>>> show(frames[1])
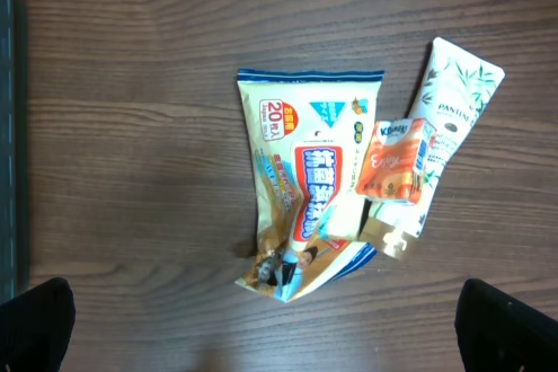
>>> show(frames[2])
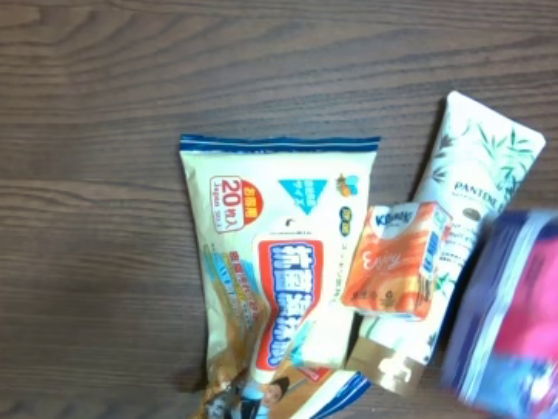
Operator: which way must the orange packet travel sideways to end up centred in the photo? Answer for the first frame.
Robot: Left
